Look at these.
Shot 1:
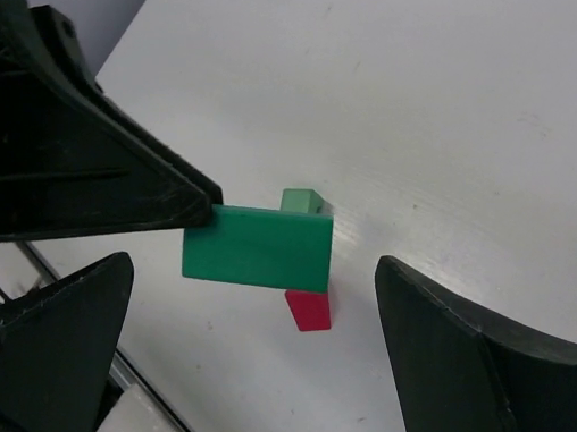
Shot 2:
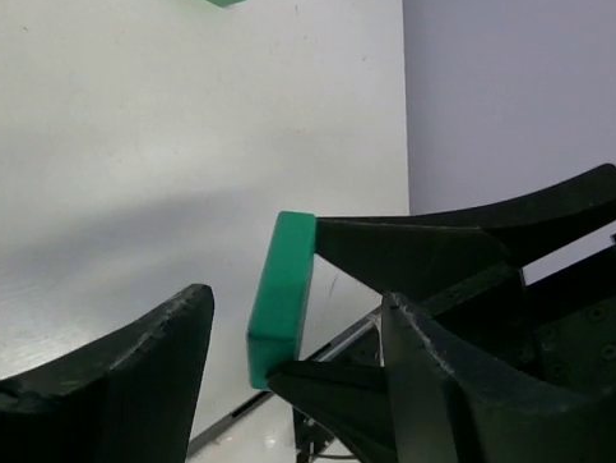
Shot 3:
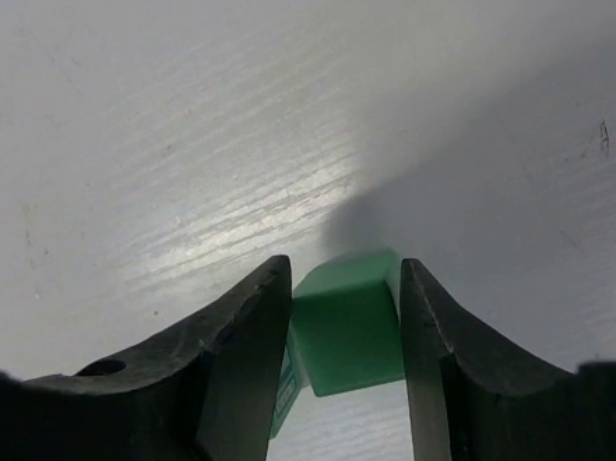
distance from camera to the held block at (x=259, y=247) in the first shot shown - 17.9 centimetres
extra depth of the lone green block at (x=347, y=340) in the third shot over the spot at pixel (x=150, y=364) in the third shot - 7.2 centimetres
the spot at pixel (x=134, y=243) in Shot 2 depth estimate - 36.6 centimetres
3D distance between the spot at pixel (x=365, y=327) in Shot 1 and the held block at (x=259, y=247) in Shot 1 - 22.3 centimetres
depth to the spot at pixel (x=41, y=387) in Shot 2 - 7.2 centimetres
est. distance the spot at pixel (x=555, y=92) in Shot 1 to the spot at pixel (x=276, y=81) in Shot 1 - 26.4 centimetres
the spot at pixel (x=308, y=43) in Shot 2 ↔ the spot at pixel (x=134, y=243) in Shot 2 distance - 29.6 centimetres
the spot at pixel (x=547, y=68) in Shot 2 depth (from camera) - 66.7 centimetres
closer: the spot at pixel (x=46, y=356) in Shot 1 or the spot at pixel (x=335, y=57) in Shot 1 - the spot at pixel (x=46, y=356) in Shot 1
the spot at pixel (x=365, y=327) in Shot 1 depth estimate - 37.3 centimetres
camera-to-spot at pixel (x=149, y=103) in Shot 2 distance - 37.1 centimetres
